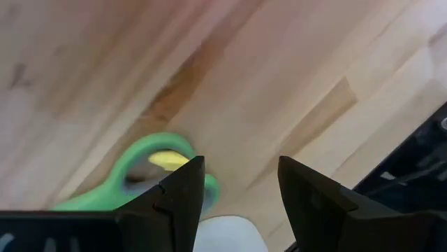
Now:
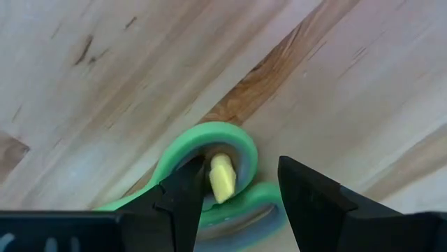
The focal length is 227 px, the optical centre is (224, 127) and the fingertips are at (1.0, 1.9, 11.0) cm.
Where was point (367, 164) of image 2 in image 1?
[271, 138]
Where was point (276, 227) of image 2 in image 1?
[210, 205]
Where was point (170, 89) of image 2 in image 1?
[103, 100]
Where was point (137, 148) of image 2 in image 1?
[83, 151]
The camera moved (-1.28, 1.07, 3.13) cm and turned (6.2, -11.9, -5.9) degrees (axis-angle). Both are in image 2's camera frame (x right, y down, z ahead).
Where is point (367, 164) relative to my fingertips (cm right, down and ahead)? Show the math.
Same point in image 1: (271, 138)
Lens distortion: small
With the camera's turn undone = (271, 138) rotated by (-6.2, 11.9, 5.9) degrees = (321, 172)
Parallax in x = 321 - 367 = -46 px
Pixels from centre = 321 - 224 = 97 px
Depth = (focal length * move right - pixels from centre * move ahead) / parallax = (227 * (-1.28) - 97 * 3.13) / (-46) = (-290.56 - 303.61) / (-46) = -594.17 / (-46) = 12.9 cm
Right of the camera = (x - centre x) * depth / focal length = (367 - 224) * 12.9 / 227 = 8.1 cm
Down from the camera = (y - centre y) * depth / focal length = (164 - 127) * 12.9 / 227 = 2.1 cm
Offset = (right, down, depth) - fingertips = (8.1, 2.1, 12.9) - (1.0, 1.9, 11.0) = (7.1, 0.2, 1.9) cm
Between the fingers? no
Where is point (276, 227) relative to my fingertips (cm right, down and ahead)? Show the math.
Same point in image 1: (210, 205)
Lens distortion: small
With the camera's turn undone = (210, 205) rotated by (-6.2, 11.9, 5.9) degrees = (248, 235)
Parallax in x = 248 - 276 = -28 px
Pixels from centre = 248 - 224 = 24 px
Depth = (focal length * move right - pixels from centre * move ahead) / parallax = (227 * (-1.28) - 24 * 3.13) / (-28) = (-290.56 - 75.12) / (-28) = -365.68 / (-28) = 13.1 cm
Right of the camera = (x - centre x) * depth / focal length = (276 - 224) * 13.1 / 227 = 3.0 cm
Down from the camera = (y - centre y) * depth / focal length = (227 - 127) * 13.1 / 227 = 5.8 cm
Offset = (right, down, depth) - fingertips = (3.0, 5.8, 13.1) - (1.0, 1.9, 11.0) = (2.0, 3.9, 2.1) cm
Between the fingers? no
